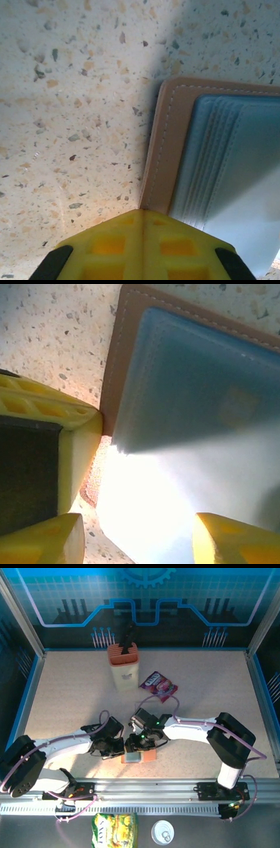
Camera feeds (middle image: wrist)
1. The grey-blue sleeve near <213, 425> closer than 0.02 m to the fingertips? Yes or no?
no
